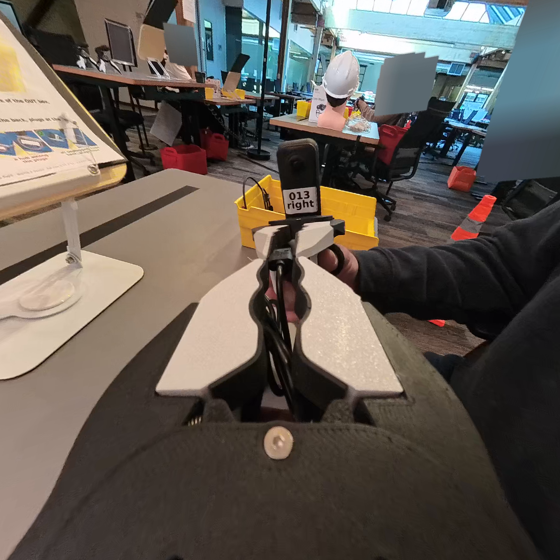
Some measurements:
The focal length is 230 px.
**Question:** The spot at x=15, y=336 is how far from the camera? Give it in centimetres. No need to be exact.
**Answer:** 30 centimeters

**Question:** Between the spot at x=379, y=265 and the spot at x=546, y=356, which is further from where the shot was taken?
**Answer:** the spot at x=379, y=265

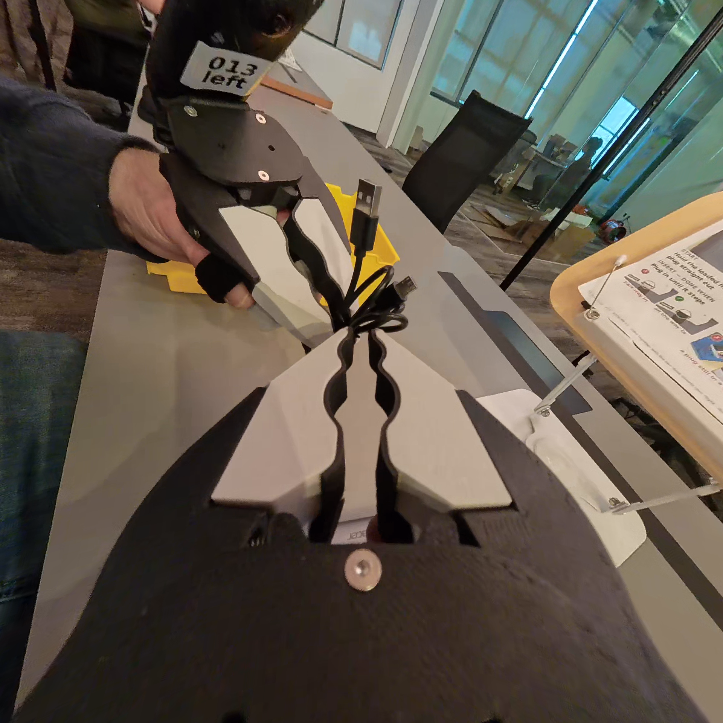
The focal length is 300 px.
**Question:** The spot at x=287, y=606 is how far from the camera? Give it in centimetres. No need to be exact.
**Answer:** 5 centimeters

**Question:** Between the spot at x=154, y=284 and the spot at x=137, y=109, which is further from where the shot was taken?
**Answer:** the spot at x=137, y=109

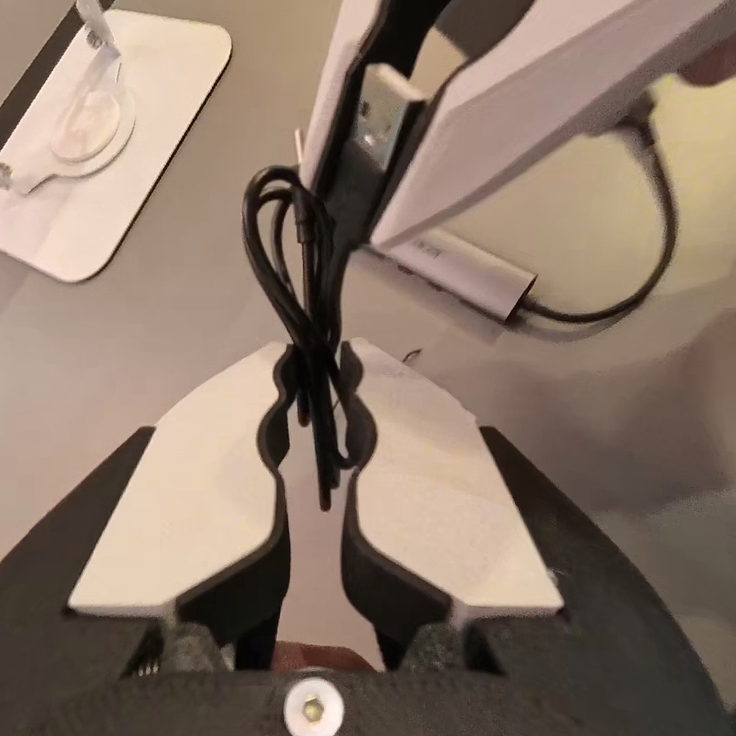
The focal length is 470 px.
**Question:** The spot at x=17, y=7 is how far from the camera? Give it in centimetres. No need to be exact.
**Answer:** 43 centimeters

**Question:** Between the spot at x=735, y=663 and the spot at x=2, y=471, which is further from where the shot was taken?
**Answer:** the spot at x=2, y=471

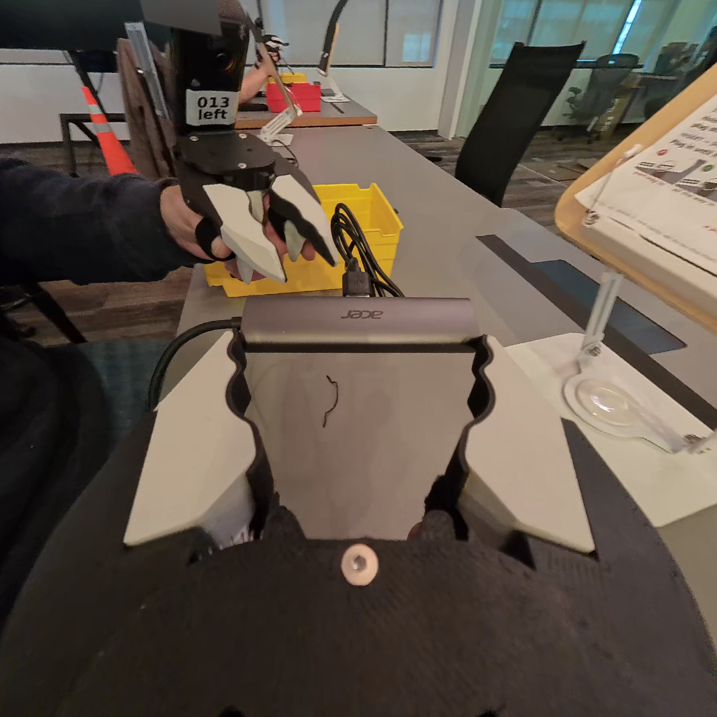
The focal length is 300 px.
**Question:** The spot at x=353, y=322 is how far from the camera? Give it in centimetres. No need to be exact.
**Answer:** 14 centimeters

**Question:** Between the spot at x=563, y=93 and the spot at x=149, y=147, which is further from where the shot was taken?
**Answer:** the spot at x=563, y=93

